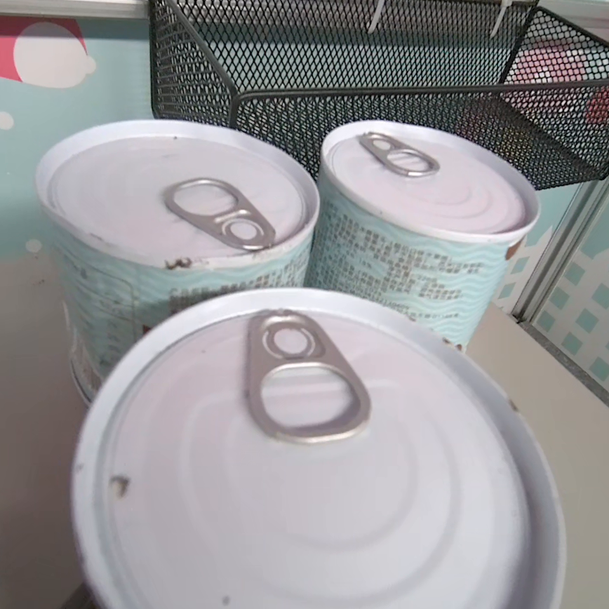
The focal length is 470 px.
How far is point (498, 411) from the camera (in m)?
0.088
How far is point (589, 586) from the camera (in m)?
0.132
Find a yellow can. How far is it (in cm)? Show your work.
Pixel: (312, 509)
Edge pixels: (74, 528), (563, 528)
Size in pixels = 563 - 74 = 489 px
True size ≈ 7.1 cm
Distance from the camera = focal length * true size / size in pixels = 470 * 7.1 / 489 = 6.8 cm
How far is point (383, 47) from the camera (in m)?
0.404
